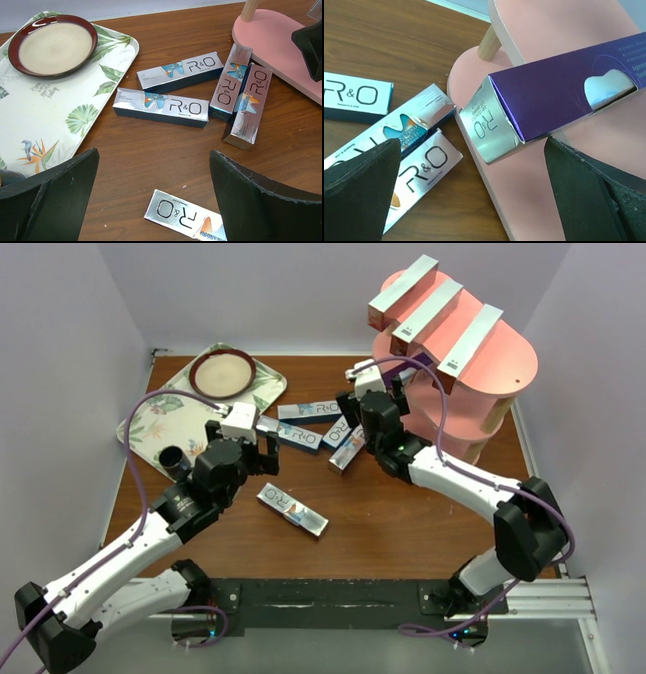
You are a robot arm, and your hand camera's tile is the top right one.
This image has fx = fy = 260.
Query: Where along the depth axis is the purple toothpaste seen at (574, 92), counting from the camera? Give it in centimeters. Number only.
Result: 14.9
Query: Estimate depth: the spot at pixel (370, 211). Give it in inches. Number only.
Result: 4.2
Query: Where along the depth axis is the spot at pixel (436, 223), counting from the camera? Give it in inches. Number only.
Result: 12.7
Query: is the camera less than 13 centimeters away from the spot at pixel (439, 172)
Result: No.
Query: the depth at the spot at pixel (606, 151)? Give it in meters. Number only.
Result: 0.207
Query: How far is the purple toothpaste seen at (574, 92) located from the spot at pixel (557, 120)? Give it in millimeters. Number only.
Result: 24
